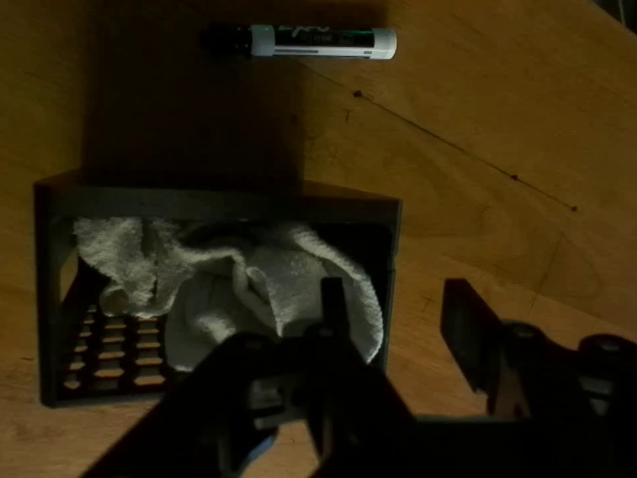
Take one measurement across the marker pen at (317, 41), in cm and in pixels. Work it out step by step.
Actual size ≈ 12.0 cm
Opposite edges: (200, 38), (396, 44)
Size in pixels = sqrt((396 - 200)^2 + (44 - 38)^2) = 196 px
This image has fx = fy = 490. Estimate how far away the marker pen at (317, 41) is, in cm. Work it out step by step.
Depth = focal length * actual size / size in pixels = 490 * 12.0 / 196 = 30.0 cm
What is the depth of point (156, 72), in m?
0.282
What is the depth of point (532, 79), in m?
0.363
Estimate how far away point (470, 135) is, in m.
0.356
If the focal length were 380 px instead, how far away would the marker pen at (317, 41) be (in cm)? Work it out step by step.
Depth = focal length * actual size / size in pixels = 380 * 12.0 / 196 = 23.3 cm
